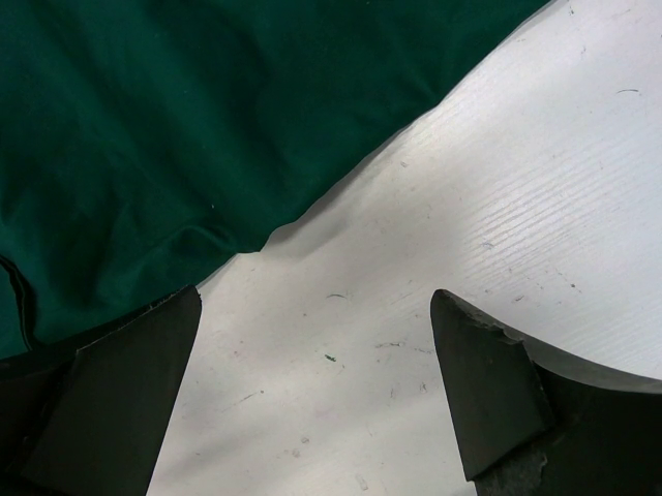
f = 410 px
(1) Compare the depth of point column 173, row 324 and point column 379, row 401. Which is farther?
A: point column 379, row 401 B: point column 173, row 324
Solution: A
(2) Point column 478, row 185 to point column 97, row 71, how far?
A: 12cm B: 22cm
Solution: B
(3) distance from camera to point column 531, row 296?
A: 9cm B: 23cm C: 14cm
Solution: B
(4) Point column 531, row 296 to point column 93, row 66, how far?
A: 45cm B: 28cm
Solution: B
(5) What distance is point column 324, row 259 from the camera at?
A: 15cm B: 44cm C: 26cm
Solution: C
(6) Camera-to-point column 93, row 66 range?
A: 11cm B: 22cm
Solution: B
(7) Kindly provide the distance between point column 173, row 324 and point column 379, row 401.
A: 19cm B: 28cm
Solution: A
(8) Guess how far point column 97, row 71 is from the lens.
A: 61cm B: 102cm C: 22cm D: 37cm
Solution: C
